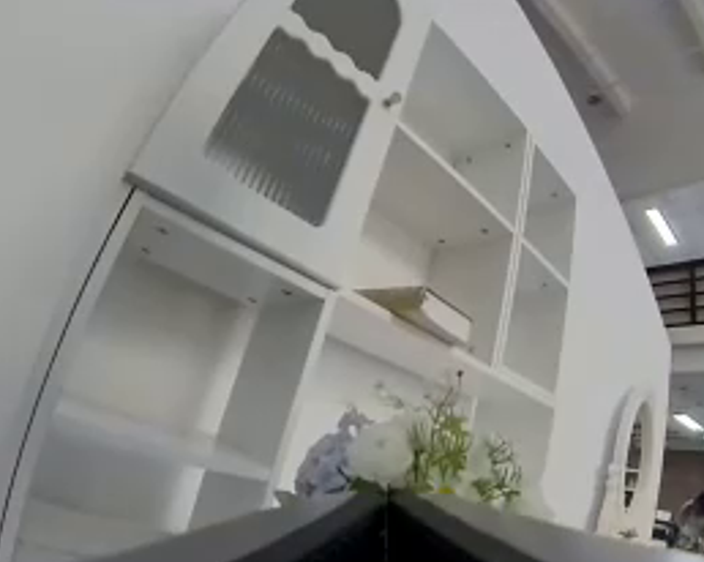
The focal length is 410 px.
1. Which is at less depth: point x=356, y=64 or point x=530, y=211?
Point x=356, y=64 is nearer the lens.
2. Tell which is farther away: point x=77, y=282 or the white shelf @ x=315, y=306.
I'd go with the white shelf @ x=315, y=306.
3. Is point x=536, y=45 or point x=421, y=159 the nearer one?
Point x=421, y=159, I think.
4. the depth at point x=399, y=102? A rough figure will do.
It's 26 in away.
